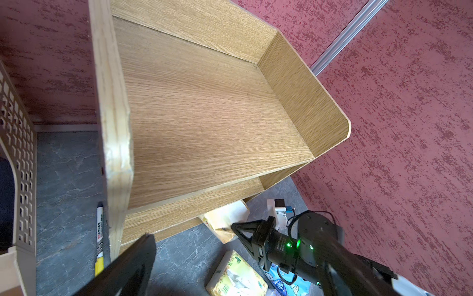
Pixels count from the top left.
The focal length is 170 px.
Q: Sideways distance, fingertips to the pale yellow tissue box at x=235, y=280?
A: right: 0.2 cm
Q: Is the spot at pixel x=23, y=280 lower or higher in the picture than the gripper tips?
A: lower
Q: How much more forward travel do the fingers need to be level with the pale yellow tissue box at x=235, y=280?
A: 14.9 cm
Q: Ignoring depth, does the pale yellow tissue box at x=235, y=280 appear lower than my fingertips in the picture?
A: yes
